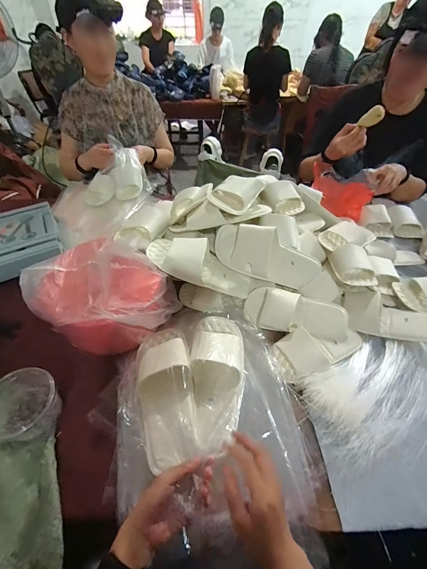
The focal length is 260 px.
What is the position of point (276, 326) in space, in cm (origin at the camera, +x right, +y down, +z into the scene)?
(14.0, 9.3, 57.4)

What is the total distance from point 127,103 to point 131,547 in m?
1.28

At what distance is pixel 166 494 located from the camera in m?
0.36

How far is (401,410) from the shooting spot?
0.48 metres

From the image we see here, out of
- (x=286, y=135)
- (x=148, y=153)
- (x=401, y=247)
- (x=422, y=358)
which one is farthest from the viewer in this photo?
(x=286, y=135)

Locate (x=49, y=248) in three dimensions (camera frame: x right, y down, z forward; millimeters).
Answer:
(-445, -96, 702)

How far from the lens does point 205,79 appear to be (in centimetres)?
227.3

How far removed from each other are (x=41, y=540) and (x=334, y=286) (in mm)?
692

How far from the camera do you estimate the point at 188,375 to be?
48.8 centimetres

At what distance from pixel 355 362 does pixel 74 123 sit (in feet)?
4.11

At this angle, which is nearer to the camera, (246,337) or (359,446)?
(359,446)

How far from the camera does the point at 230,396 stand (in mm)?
488

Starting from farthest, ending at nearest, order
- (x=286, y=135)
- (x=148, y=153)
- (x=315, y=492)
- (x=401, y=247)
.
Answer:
(x=286, y=135)
(x=148, y=153)
(x=401, y=247)
(x=315, y=492)

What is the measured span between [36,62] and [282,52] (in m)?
1.86

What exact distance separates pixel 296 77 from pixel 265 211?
218.7cm

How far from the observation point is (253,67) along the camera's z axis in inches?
74.68

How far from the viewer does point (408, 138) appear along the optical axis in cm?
90.7

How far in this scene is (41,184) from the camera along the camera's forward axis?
163.6cm

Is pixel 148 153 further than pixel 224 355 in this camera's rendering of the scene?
Yes

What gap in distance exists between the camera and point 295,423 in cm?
46.5

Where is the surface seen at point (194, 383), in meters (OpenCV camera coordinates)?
(-0.036, 0.189, 0.494)

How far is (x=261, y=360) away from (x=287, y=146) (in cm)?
242.7
